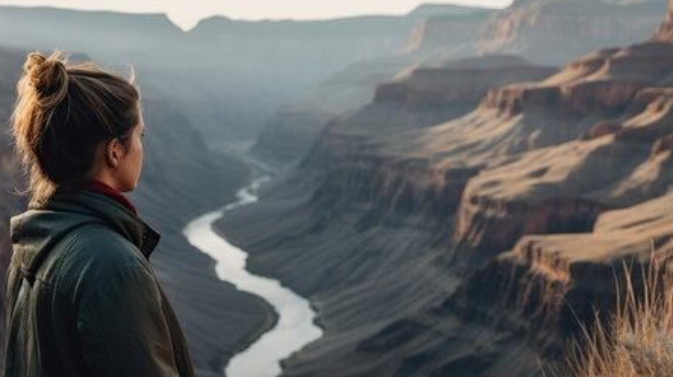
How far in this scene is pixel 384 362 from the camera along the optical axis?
59491 mm

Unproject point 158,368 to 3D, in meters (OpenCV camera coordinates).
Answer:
(-0.61, 0.62, 3.39)

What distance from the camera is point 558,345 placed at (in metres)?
51.3

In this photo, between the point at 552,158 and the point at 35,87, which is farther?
the point at 552,158

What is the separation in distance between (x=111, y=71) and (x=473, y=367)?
53072mm

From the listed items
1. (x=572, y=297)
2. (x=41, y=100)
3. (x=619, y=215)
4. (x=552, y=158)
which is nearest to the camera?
(x=41, y=100)

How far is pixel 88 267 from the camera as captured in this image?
134 inches

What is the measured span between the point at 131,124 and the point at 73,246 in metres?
0.55

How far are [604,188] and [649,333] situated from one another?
64.7 meters

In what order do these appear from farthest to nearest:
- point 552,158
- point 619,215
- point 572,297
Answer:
1. point 552,158
2. point 619,215
3. point 572,297

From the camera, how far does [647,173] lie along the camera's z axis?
6564 centimetres

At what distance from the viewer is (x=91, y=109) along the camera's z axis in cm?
369

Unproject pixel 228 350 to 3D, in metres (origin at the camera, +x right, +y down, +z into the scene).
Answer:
(-7.35, 11.00, 67.42)

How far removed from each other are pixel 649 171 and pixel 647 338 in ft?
210

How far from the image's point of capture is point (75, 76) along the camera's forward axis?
3713 mm

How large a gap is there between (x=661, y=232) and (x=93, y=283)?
5086cm

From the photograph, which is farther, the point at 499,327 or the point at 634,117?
the point at 634,117

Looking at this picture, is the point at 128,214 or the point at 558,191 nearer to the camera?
the point at 128,214

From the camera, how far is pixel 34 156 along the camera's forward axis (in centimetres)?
385

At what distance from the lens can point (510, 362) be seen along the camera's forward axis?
53.5 meters

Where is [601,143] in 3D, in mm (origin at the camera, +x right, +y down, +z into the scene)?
(18691, -3212, 72171)

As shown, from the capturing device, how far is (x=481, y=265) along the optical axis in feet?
222

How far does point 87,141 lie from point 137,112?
0.72ft
